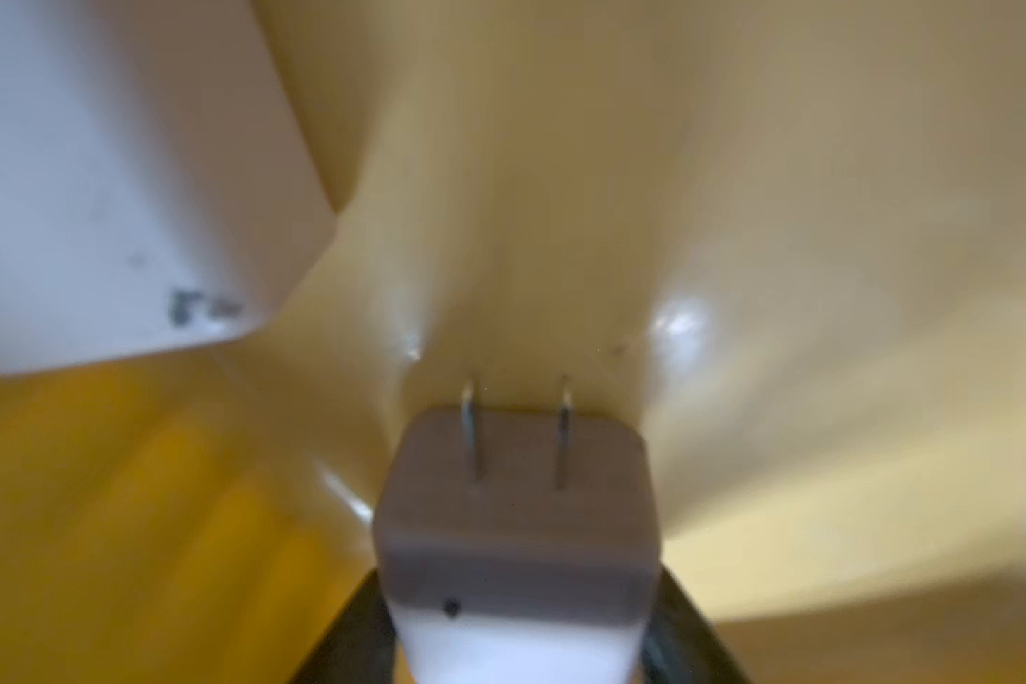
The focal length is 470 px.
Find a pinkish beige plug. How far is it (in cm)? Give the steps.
Location: (514, 520)
Endpoints: (373, 531), (659, 577)
Span in pixels = √((659 - 373)² + (577 - 531)²) = 290 px
True span ≈ 4.3 cm
Distance from the camera = focal length × true span / span in pixels = 470 × 4.3 / 290 = 7.0 cm
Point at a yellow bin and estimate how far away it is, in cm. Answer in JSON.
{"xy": [866, 213], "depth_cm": 6.2}
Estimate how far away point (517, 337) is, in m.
0.083
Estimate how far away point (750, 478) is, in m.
0.096
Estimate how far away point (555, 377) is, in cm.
8.7
